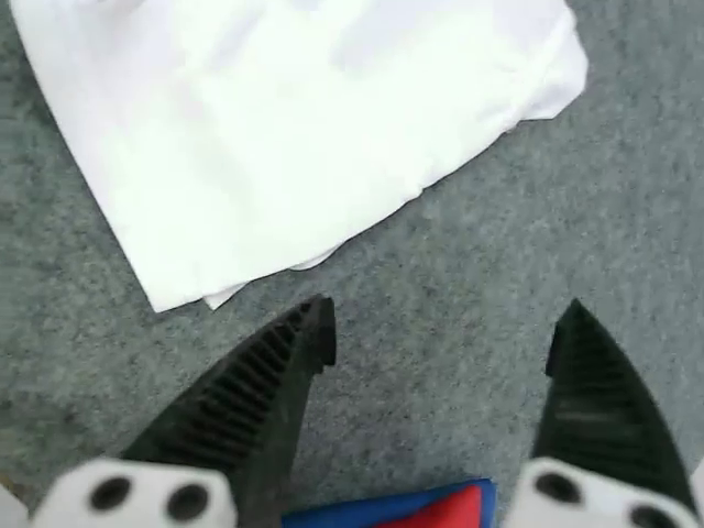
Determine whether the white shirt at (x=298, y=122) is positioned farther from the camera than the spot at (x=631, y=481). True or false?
true
